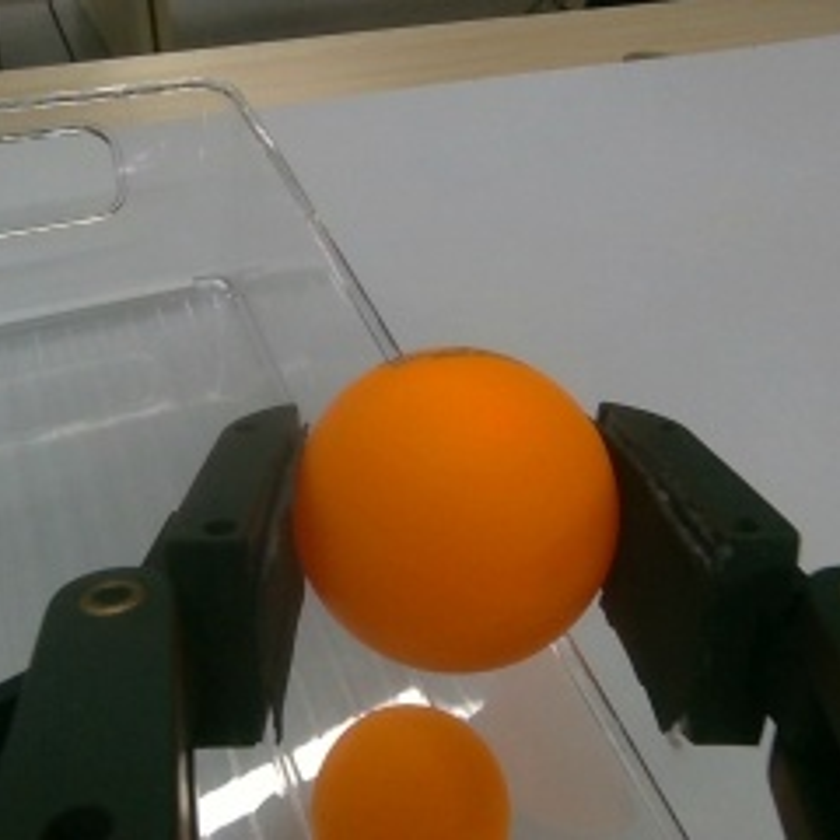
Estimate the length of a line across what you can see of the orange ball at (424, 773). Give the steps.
Physical size ≈ 3.5 cm
Edges: (320, 773), (498, 773)
Apparent size = 498 − 320 = 178 px
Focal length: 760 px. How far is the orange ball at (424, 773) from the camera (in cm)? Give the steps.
Distance = focal length × physical size ÷ apparent size = 760 × 3.5 ÷ 178 = 14.9 cm
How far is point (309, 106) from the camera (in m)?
0.36
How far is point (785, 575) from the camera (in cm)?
6.8
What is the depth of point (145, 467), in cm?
23.0
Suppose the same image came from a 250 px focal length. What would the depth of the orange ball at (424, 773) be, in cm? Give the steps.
Distance = focal length × physical size ÷ apparent size = 250 × 3.5 ÷ 178 = 4.9 cm
